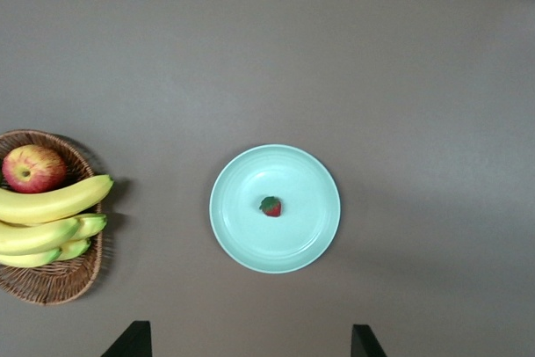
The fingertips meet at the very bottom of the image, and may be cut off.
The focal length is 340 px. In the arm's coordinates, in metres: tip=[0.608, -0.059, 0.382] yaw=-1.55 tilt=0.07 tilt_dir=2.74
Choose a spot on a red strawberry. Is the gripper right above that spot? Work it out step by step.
Red strawberry: at (271, 206)
Going straight down, the gripper lands at: (273, 218)
Error right in the picture ≈ -0.003 m
Error up in the picture ≈ 0.021 m
Picture right, in the arm's axes = (cos(yaw), sin(yaw)) = (cos(-1.55), sin(-1.55)) = (0.021, -1.000)
Picture up, in the arm's axes = (-sin(yaw), cos(yaw)) = (1.000, 0.021)
Move = error right · picture right + error up · picture up = -0.003 · (0.021, -1.000) + 0.021 · (1.000, 0.021) = (0.021, 0.003) m
New position = tip + move = (0.608, -0.059) + (0.021, 0.003) = (0.629, -0.056) m
Distance to move = √(0.021² + 0.003²) = 0.021 m
Lined up (within 0.02 m)? 0.021 ≥ 0.02, so no
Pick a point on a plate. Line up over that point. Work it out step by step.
Plate: at (283, 244)
Going straight down, the gripper lands at: (273, 218)
Error right in the picture ≈ 0.014 m
Error up in the picture ≈ -0.042 m
Picture right, in the arm's axes = (cos(yaw), sin(yaw)) = (cos(-1.55), sin(-1.55)) = (0.021, -1.000)
Picture up, in the arm's axes = (-sin(yaw), cos(yaw)) = (1.000, 0.021)
Move = error right · picture right + error up · picture up = 0.014 · (0.021, -1.000) + (-0.042) · (1.000, 0.021) = (-0.042, -0.015) m
New position = tip + move = (0.608, -0.059) + (-0.042, -0.015) = (0.566, -0.074) m
Distance to move = √((-0.042)² + (-0.015)²) = 0.045 m
Already lined up (within 0.02 m)? 0.045 ≥ 0.02, so no
